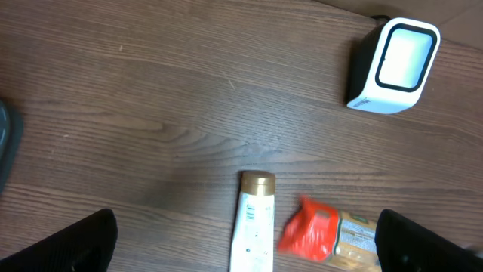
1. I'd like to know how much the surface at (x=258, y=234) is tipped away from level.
around 14 degrees
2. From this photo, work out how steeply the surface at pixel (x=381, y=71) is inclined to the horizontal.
around 18 degrees
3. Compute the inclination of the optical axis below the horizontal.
around 82 degrees
